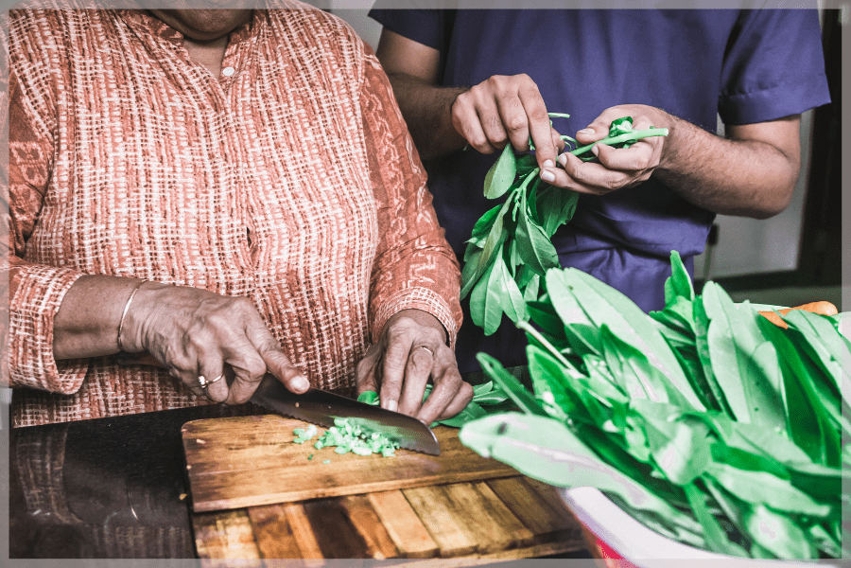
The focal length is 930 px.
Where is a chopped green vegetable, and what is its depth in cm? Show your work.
Position in the image: (348, 439)
Opposite edges: (293, 432), (398, 446)
Apparent size = √((398 − 293)² + (446 − 432)²) = 106 px
True size ≈ 9.4 cm
Distance = focal length × true size / apparent size = 930 × 9.4 / 106 = 82.5 cm
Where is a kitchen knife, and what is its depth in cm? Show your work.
Position in the image: (344, 409)
Opposite edges: (255, 390), (437, 441)
Apparent size = √((437 − 255)² + (441 − 390)²) = 189 px
True size ≈ 17.1 cm
Distance = focal length × true size / apparent size = 930 × 17.1 / 189 = 84.1 cm
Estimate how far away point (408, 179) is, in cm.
106.7
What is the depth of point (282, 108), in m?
0.990
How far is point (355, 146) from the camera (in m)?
1.020
